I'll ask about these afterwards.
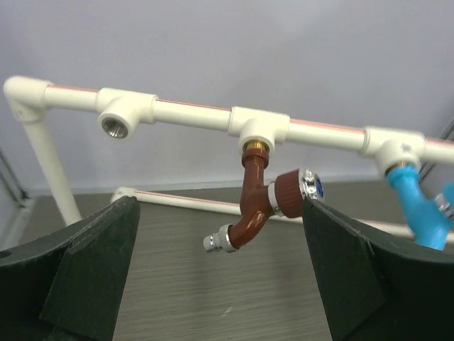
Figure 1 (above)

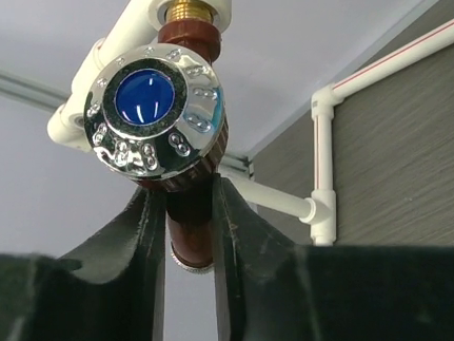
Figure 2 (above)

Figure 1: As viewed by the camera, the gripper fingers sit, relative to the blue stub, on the left.
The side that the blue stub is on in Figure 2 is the left.
